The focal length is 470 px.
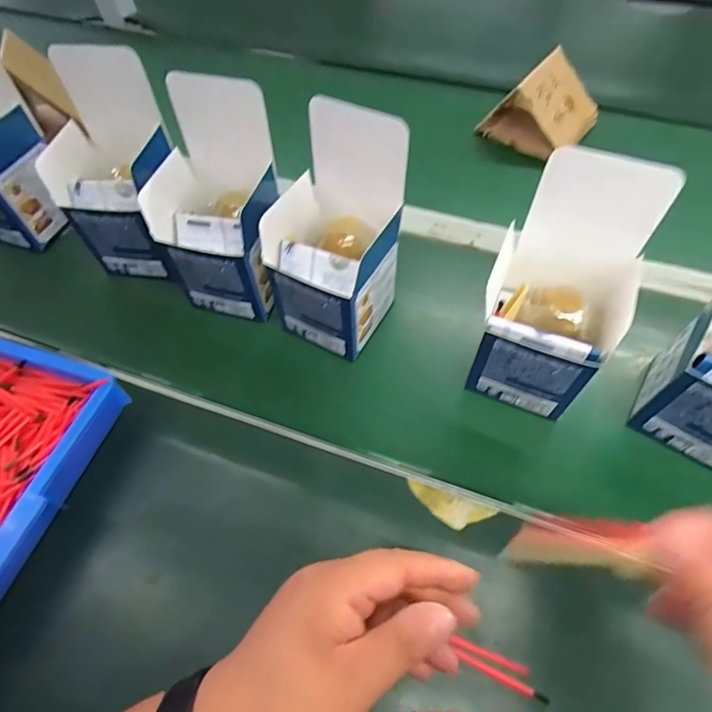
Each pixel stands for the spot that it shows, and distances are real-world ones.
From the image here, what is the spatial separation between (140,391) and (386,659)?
28.2cm

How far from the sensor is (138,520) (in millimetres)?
394

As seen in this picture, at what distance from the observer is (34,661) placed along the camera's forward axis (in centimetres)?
33.4

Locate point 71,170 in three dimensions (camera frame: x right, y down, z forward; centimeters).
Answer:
(-26.8, -17.5, 44.2)

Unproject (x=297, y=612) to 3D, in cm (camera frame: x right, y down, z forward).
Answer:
(-2.9, 12.7, 23.2)

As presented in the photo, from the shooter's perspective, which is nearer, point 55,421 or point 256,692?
point 256,692

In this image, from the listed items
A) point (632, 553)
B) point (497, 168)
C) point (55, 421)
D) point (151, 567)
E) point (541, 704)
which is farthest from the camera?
point (497, 168)

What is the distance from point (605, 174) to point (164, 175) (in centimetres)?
33.7

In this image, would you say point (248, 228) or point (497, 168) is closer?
point (248, 228)

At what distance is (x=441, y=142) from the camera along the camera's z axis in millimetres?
578

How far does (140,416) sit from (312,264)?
194mm

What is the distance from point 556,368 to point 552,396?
3.7 cm

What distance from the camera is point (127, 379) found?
14.90 inches

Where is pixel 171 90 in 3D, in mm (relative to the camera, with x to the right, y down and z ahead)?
(-144, -207, 365)

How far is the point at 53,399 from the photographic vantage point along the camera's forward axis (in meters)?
0.382

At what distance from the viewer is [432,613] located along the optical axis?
235mm

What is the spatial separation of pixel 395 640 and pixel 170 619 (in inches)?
11.01

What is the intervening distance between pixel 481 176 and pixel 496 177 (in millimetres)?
18

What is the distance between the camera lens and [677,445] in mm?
367

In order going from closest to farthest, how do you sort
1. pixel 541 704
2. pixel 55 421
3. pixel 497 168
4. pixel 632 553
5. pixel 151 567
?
pixel 632 553
pixel 541 704
pixel 55 421
pixel 151 567
pixel 497 168

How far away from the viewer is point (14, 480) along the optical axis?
34.2 cm

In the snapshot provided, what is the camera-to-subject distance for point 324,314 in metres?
0.389

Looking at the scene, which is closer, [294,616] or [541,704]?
[294,616]
